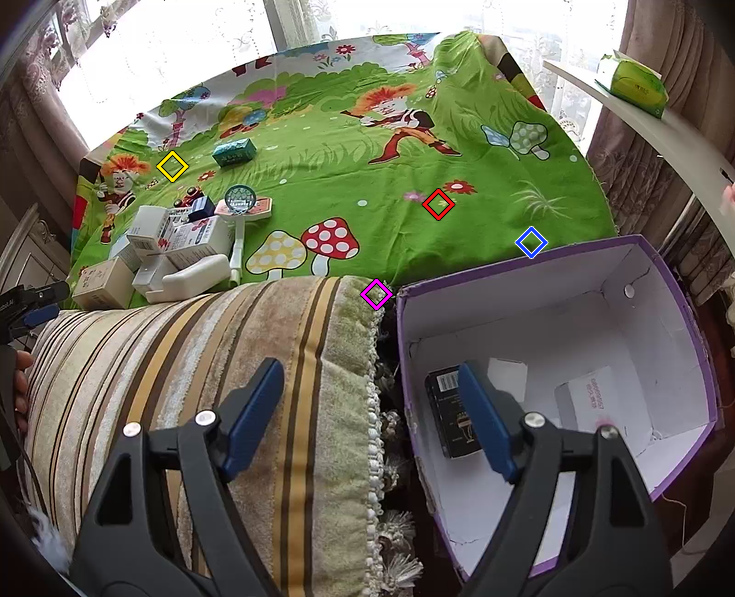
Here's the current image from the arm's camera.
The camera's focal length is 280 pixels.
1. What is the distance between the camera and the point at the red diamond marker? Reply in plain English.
Roughly 0.270 meters.
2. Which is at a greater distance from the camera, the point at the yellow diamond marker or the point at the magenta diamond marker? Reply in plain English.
The point at the yellow diamond marker, it's more distant.
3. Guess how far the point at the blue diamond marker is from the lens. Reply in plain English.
0.228 meters.
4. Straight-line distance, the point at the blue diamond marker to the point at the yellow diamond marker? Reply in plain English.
About 0.678 meters apart.
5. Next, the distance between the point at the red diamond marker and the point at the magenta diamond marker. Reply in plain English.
I'd say 0.123 meters.
